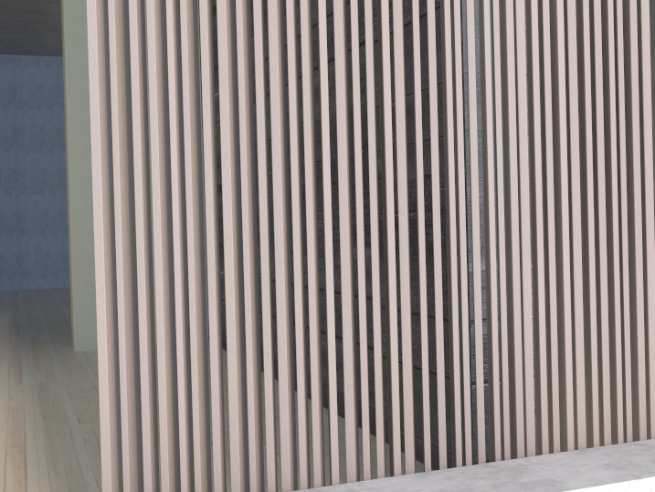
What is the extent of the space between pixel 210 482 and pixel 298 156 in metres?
0.57

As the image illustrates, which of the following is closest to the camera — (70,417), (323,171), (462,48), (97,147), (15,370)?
(97,147)

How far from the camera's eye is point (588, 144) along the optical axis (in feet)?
5.24

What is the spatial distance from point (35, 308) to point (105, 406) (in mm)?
6355

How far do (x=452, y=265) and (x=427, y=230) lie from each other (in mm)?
804

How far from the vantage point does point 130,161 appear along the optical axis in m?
1.31

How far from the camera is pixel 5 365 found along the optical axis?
4.22 m

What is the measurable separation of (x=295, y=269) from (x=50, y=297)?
748cm

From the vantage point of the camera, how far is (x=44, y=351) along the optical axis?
15.3ft

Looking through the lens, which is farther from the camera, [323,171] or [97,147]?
[323,171]

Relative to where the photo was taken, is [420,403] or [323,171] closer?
[323,171]

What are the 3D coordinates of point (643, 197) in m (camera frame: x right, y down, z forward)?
(0.64, -0.10, 1.67)

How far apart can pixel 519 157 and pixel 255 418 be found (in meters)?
0.69

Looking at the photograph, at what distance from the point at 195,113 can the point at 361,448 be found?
1510 mm

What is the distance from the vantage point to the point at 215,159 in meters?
1.36

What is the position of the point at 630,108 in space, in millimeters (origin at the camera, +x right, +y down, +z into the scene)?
(608, -276, 1645)

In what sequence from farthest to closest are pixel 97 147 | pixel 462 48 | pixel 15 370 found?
1. pixel 15 370
2. pixel 462 48
3. pixel 97 147

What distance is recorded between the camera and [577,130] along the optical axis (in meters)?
1.58

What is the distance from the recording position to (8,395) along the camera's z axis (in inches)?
136

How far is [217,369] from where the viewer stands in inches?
52.4

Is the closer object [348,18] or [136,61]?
[136,61]

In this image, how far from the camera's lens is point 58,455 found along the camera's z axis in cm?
252

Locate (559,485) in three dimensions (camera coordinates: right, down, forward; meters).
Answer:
(0.39, 0.40, 1.37)
